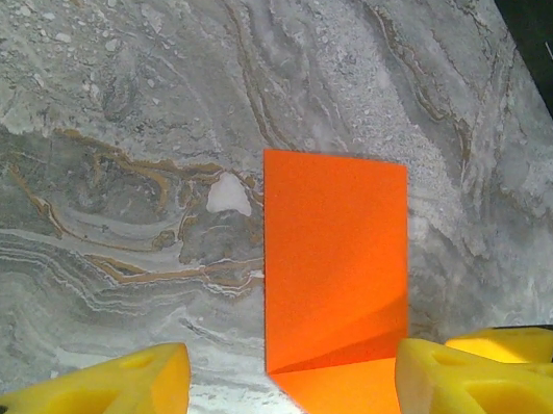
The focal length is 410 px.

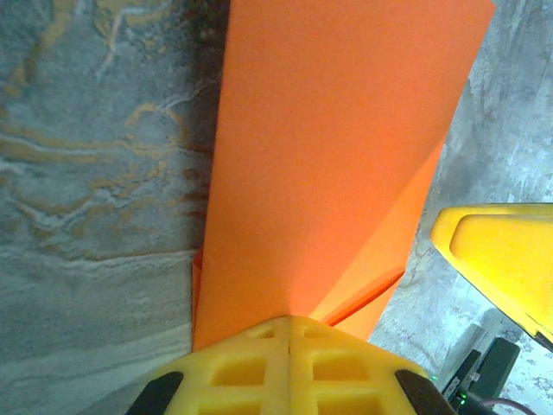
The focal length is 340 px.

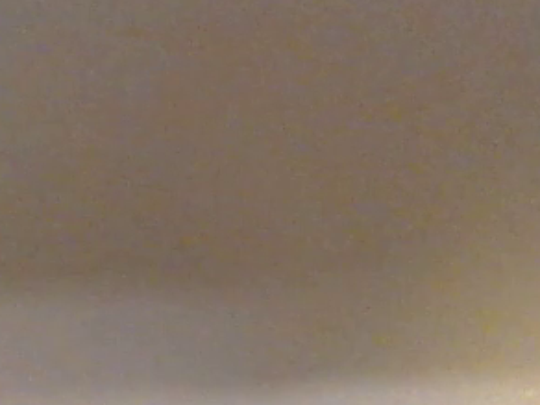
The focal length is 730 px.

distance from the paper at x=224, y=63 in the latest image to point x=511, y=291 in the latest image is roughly 1.6 inches
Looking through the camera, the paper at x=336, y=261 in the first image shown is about 8.3 inches away.
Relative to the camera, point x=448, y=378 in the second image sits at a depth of 13.9 inches.
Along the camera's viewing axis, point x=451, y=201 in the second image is 6.5 inches out.
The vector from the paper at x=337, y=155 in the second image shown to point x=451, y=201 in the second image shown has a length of 4.4 inches.
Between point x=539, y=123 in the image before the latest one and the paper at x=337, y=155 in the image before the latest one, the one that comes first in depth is the paper at x=337, y=155 in the image before the latest one.
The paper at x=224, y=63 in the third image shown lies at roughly 2.7 inches from the camera.
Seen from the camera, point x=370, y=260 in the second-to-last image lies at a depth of 4.5 inches.
